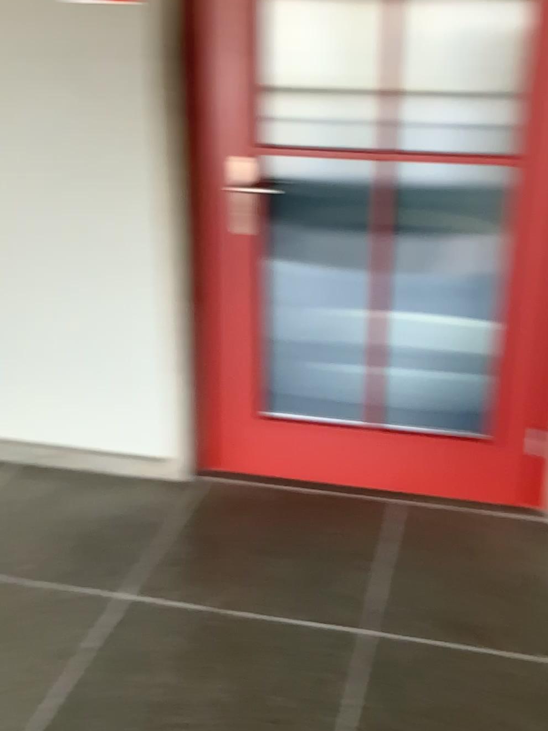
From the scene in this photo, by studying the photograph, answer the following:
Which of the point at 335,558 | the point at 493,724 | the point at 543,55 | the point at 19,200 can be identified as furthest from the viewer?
the point at 19,200

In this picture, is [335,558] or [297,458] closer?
[335,558]

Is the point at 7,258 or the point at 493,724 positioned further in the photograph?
the point at 7,258

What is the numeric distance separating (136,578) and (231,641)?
0.39 meters

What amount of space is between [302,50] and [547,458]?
4.77ft

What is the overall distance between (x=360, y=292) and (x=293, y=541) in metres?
1.48

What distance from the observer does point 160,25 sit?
257cm

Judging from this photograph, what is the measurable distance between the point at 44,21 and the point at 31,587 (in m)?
1.63

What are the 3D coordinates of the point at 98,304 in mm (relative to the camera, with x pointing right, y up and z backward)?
(-572, 199, -2959)

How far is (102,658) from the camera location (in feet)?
7.24

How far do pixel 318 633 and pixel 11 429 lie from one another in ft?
4.83

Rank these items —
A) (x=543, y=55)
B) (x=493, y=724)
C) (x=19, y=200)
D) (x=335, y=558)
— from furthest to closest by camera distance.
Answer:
(x=19, y=200) > (x=335, y=558) > (x=543, y=55) > (x=493, y=724)

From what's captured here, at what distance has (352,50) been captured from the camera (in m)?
2.54

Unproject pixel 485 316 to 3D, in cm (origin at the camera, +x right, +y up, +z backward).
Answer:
(88, 20, -368)

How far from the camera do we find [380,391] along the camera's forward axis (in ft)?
12.0

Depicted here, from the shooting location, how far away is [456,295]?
12.2ft

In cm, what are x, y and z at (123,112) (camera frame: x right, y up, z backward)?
(-45, 76, -271)

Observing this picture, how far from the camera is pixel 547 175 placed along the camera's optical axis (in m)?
2.50

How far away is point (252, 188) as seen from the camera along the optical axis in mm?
2789

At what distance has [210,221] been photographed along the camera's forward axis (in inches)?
110

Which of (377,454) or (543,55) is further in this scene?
(377,454)

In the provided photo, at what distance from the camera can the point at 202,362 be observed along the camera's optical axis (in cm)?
299

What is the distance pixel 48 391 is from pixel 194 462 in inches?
22.0
